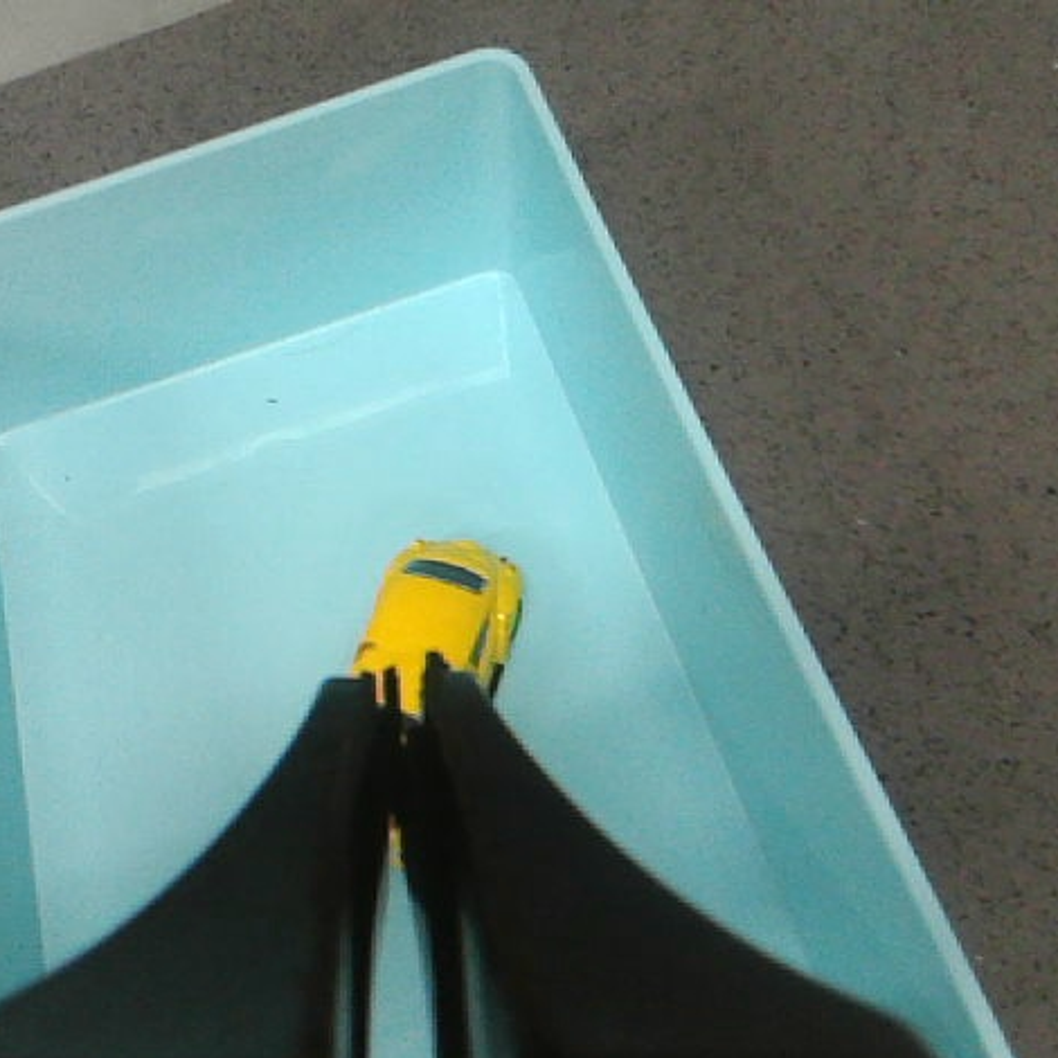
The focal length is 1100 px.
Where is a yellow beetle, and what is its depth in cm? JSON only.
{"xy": [451, 597], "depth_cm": 33.8}
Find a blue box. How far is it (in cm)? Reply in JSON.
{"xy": [136, 417], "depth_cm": 43.3}
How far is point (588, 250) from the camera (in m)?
0.321
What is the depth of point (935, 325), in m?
0.399
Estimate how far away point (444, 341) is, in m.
0.425
